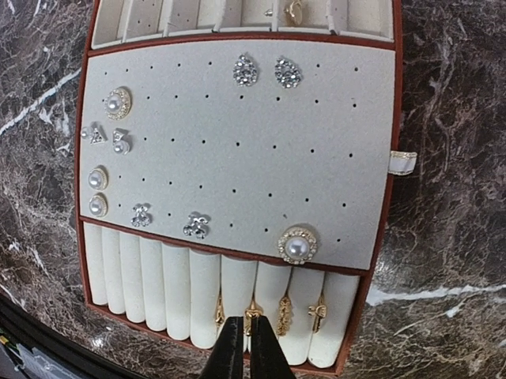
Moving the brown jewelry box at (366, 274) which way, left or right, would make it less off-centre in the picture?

Left

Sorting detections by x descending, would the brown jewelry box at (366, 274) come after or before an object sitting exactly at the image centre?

Before

